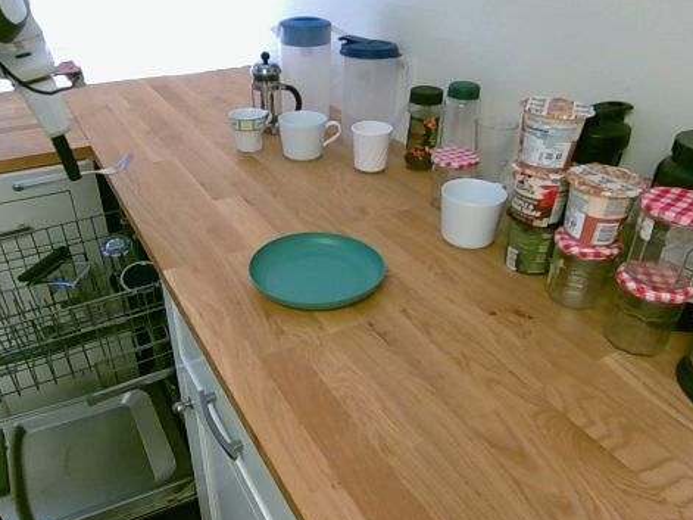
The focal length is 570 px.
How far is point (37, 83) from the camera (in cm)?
79.5
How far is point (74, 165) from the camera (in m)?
0.939
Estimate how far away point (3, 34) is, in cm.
72.4
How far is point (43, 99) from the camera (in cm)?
79.9
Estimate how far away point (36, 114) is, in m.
0.800
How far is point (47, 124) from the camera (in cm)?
81.2
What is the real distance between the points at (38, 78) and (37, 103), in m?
0.036
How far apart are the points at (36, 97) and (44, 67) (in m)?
0.045
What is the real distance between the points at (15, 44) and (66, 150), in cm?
17.2
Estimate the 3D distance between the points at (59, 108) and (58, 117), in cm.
1.3
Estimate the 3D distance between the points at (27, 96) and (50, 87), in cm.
3.4
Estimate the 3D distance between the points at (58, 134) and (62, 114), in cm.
9.1
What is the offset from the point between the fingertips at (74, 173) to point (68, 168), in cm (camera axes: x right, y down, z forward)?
-0.2, -0.4, -1.9
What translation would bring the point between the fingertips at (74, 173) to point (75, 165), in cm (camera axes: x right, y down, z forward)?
0.9, -0.9, -1.5
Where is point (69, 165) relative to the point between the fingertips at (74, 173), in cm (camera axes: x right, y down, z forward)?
0.2, -0.8, -2.1
